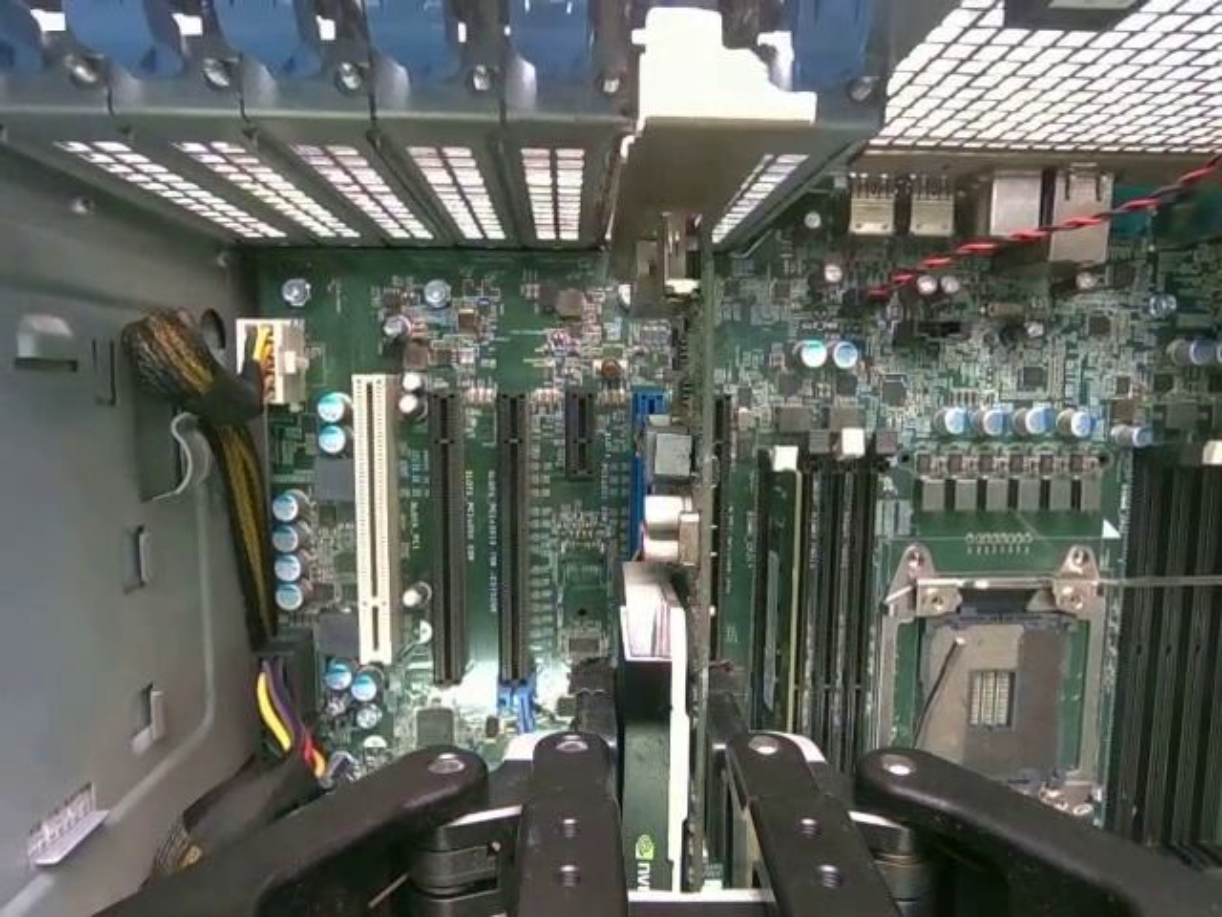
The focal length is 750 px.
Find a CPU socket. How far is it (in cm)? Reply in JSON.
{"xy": [991, 679], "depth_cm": 24.6}
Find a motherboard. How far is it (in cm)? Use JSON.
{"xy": [518, 574], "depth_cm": 23.3}
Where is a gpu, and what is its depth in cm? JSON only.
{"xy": [652, 667], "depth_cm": 12.7}
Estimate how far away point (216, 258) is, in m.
0.208
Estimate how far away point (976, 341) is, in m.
0.236
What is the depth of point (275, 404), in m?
0.204
